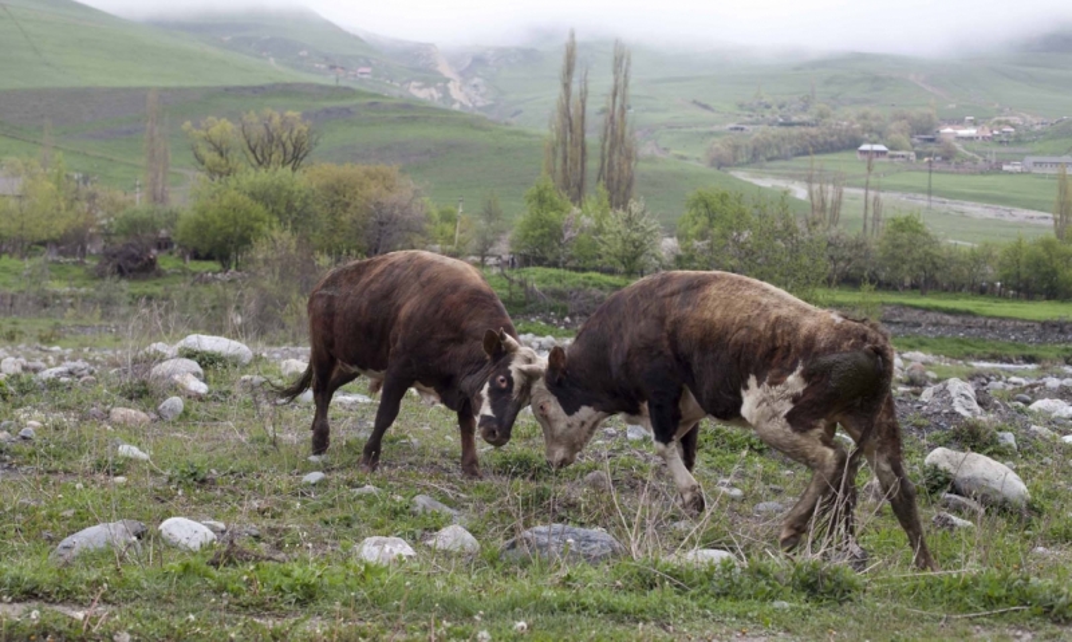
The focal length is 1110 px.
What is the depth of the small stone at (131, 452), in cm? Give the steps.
Opposite edges: (117, 448), (149, 457)
True size ~ 34.5 cm
Apparent size = sqrt((149 - 117)**2 + (457 - 448)**2) = 33 px
Depth = focal length * true size / apparent size = 1110 * 34.5 / 33 = 1160.5 cm
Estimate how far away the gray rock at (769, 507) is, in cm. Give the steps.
Opposite edges: (753, 507), (785, 507)
True size ~ 31.0 cm
Apparent size = 785 - 753 = 32 px
Depth = focal length * true size / apparent size = 1110 * 31.0 / 32 = 1075.3 cm
